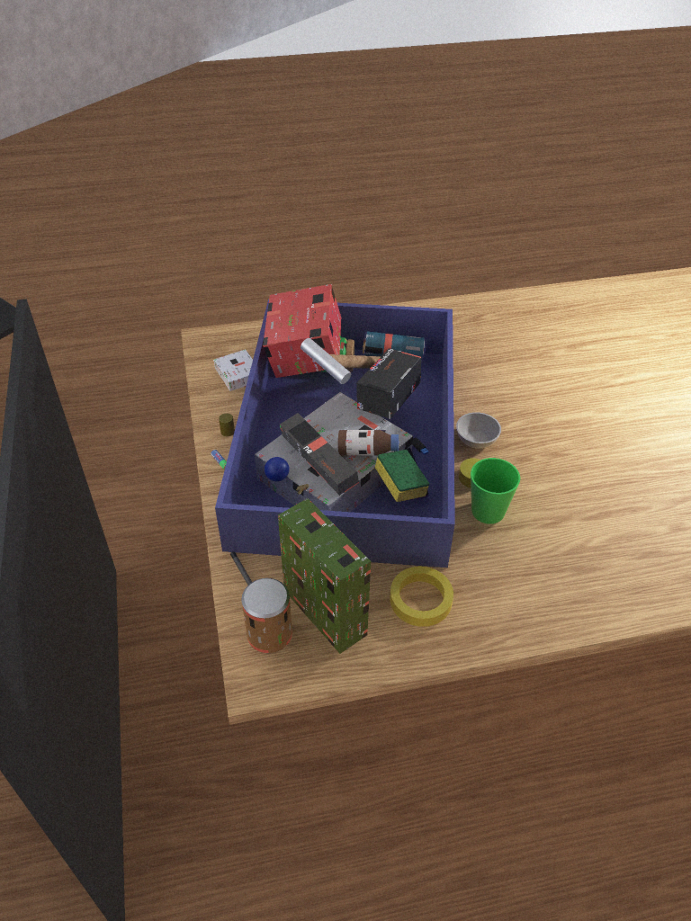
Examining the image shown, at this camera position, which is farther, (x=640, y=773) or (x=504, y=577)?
(x=640, y=773)

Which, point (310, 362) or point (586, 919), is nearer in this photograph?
point (310, 362)

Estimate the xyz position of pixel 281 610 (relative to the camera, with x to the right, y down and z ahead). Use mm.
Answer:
(-98, 228, 1244)

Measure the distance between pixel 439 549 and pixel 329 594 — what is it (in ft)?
0.838

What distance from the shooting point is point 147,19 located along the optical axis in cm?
484.7

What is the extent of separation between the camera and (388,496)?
1.543 metres

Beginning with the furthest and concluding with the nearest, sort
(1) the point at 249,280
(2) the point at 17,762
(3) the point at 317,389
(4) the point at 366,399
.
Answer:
1. (1) the point at 249,280
2. (3) the point at 317,389
3. (4) the point at 366,399
4. (2) the point at 17,762

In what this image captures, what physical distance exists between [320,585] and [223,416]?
528 millimetres

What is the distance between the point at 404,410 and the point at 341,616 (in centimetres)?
59.6

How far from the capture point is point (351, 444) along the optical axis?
1.486m

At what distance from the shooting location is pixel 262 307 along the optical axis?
3.435 meters

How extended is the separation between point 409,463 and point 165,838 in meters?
1.152

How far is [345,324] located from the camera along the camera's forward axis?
5.908ft

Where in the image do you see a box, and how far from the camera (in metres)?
(319,454), 1.473 metres

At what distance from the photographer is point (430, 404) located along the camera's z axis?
1.724 meters

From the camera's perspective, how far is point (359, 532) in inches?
54.43

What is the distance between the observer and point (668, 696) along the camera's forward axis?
221.5cm

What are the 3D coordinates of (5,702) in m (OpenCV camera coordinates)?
(-0.498, 0.355, 1.198)
